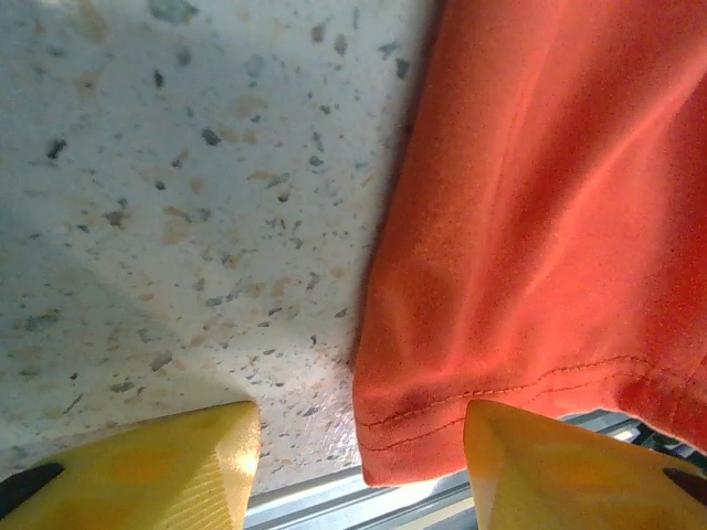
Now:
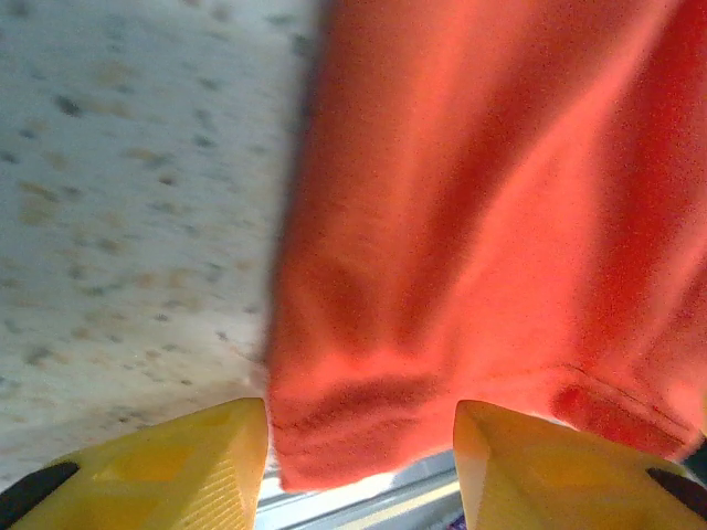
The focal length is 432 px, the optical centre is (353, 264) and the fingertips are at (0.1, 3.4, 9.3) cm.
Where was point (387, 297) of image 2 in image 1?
[463, 298]
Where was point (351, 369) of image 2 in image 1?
[429, 368]
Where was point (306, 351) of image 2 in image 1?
[389, 352]
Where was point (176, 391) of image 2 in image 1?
[269, 392]
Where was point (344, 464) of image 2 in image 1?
[424, 458]
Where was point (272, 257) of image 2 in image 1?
[362, 264]
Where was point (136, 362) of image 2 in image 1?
[239, 367]
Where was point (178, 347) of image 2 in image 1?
[275, 351]
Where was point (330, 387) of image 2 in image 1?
[410, 385]
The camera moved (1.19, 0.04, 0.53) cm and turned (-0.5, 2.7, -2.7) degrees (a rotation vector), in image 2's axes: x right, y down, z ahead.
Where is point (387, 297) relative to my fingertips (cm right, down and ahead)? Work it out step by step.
Match in image 1: (463, 298)
Lens distortion: small
Without the rotation = (463, 298) rotated by (0.5, -2.7, 2.7) degrees = (440, 298)
Disparity in x = 440 − 387 = 53 px
Pixels from centre = 440 − 353 = 87 px
Depth = (focal length × move right − pixels from centre × move ahead) ÷ disparity = (432 × 1.19 − 87 × 0.53) ÷ 53 = (514.08 − 46.11) ÷ 53 = 467.97 ÷ 53 = 8.8 cm
Right of the camera = (x − centre x) × depth ÷ focal length = (387 − 353) × 8.8 ÷ 432 = 0.7 cm
Down from the camera = (y − centre y) × depth ÷ focal length = (297 − 264) × 8.8 ÷ 432 = 0.7 cm
From the fingertips = (right, down, depth) − fingertips = (0.7, 0.7, 8.8) − (0.1, 3.4, 9.3) = (0.6, -2.7, -0.5) cm
Is that point where the fingertips would close? no
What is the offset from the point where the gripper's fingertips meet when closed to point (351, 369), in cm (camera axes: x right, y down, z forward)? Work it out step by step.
Match in image 1: (429, 368)
Lens distortion: small
Without the rotation = (429, 368) rotated by (0.5, -2.7, 2.7) degrees = (403, 366)
Disparity in x = 403 − 351 = 52 px
Pixels from centre = 403 − 353 = 50 px
Depth = (focal length × move right − pixels from centre × move ahead) ÷ disparity = (432 × 1.19 − 50 × 0.53) ÷ 52 = (514.08 − 26.5) ÷ 52 = 487.58 ÷ 52 = 9.4 cm
Right of the camera = (x − centre x) × depth ÷ focal length = (351 − 353) × 9.4 ÷ 432 = 0.0 cm
Down from the camera = (y − centre y) × depth ÷ focal length = (369 − 264) × 9.4 ÷ 432 = 2.3 cm
From the fingertips = (right, down, depth) − fingertips = (0.0, 2.3, 9.4) − (0.1, 3.4, 9.3) = (-0.1, -1.1, 0.1) cm
Is that point where the fingertips would close? maybe
